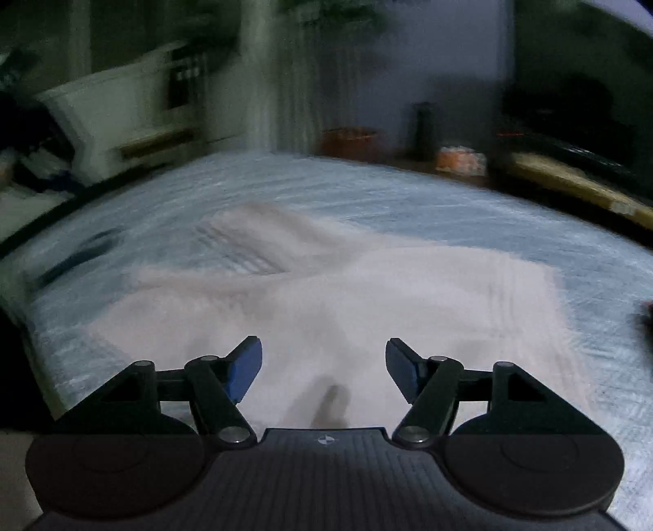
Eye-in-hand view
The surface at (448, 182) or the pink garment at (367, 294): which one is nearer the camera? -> the pink garment at (367, 294)
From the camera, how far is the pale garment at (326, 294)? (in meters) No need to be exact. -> approximately 0.29 m
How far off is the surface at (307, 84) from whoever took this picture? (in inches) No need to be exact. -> approximately 44 in
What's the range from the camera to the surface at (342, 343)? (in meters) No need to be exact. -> approximately 0.24 m
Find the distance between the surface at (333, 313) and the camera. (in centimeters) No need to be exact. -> approximately 27 cm
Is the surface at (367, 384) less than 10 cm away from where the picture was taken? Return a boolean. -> false
